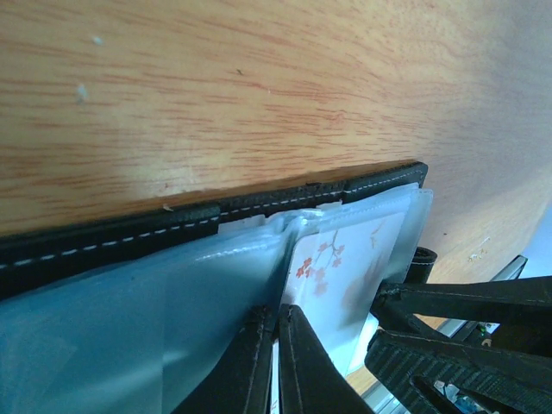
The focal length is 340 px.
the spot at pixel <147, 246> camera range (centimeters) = 6.1
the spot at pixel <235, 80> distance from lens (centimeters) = 6.4
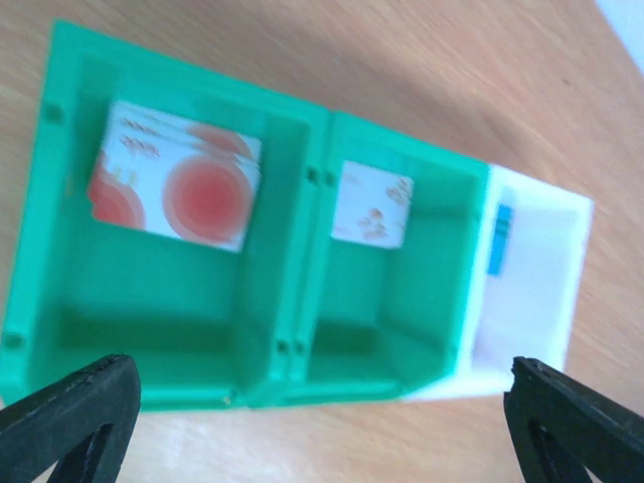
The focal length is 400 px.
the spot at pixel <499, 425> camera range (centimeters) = 41.0
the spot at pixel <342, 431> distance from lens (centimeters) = 32.0
